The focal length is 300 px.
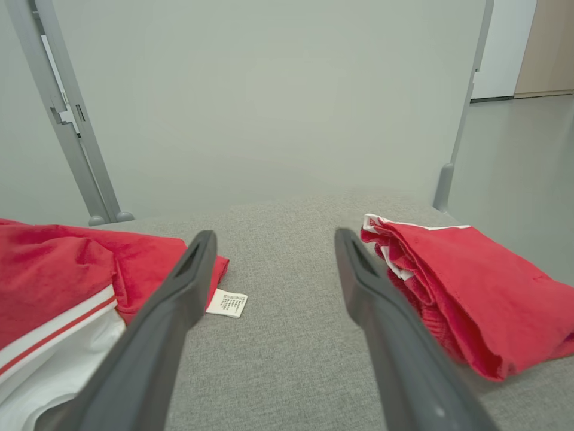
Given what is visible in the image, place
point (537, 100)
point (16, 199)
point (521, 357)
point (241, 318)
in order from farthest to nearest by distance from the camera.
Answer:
point (537, 100) → point (16, 199) → point (241, 318) → point (521, 357)

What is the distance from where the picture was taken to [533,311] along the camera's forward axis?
8.45 inches

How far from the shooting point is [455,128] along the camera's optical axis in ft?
2.86

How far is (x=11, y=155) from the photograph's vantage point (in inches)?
23.04

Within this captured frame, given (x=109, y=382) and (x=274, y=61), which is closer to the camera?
(x=109, y=382)

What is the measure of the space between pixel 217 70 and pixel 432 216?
0.52 m

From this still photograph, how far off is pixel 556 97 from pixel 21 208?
15.866 feet

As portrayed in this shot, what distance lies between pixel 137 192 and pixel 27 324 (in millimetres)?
576

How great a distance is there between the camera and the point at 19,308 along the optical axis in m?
0.18

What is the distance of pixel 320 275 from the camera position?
0.979ft

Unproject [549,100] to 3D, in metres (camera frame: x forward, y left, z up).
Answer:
(3.332, -2.876, 1.258)

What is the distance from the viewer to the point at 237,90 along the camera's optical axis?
0.66 metres

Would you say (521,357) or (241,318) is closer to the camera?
(521,357)

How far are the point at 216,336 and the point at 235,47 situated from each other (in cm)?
59.9

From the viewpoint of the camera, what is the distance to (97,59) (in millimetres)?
557

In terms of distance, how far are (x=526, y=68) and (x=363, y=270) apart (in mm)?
4163

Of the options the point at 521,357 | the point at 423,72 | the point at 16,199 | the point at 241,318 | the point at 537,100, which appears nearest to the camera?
the point at 521,357

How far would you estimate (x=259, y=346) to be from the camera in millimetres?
228

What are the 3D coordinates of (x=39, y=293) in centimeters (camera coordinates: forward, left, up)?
(18.5, 16.8, -5.3)

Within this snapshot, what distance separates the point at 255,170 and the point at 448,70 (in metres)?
0.56

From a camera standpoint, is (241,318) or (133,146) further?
(133,146)

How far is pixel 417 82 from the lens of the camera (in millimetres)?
773

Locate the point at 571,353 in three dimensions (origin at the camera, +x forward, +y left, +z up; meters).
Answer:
(0.225, -0.212, -0.103)
